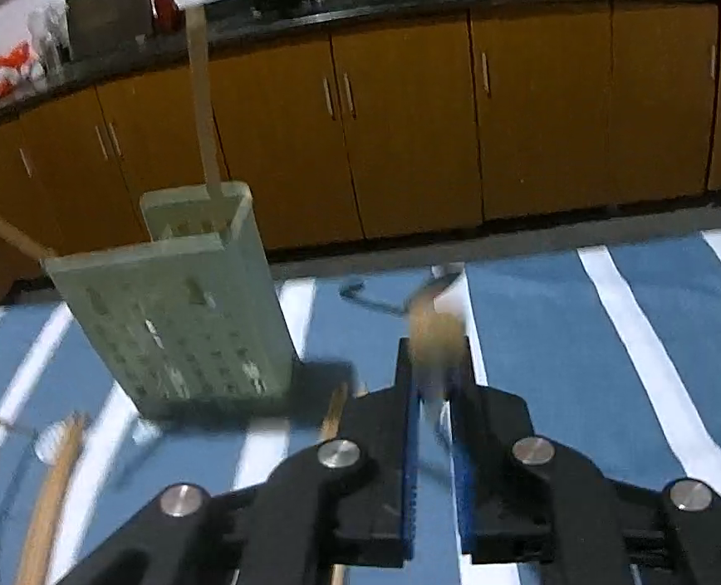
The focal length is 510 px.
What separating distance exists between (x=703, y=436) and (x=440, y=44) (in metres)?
1.23

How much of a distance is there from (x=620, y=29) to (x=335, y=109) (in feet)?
2.76

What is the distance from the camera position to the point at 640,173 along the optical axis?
4.606ft

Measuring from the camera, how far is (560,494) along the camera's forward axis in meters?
0.07

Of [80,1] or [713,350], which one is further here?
[80,1]

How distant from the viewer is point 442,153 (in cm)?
141.6

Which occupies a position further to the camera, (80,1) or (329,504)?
(80,1)

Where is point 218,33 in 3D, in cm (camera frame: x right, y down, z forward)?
(-43.7, -72.9, 130.4)

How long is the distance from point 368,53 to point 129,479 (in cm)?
122.6

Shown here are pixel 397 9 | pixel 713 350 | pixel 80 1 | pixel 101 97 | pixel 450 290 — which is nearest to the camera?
pixel 713 350

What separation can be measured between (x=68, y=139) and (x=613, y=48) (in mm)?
1709

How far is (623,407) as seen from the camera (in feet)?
0.93

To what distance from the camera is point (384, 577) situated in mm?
232

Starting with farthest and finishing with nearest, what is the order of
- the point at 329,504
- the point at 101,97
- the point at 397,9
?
1. the point at 101,97
2. the point at 397,9
3. the point at 329,504

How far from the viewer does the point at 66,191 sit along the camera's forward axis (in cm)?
154.2

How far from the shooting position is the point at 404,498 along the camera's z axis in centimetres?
7.4

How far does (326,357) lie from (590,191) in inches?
53.64

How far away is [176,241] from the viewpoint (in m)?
0.25

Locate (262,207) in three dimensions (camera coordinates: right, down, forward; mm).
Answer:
(-306, -258, 1552)

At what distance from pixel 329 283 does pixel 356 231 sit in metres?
1.16

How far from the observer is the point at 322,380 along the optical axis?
1.169ft

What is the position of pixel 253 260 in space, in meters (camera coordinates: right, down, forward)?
(-0.060, -0.017, 0.282)

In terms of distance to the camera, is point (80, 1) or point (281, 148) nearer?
point (281, 148)
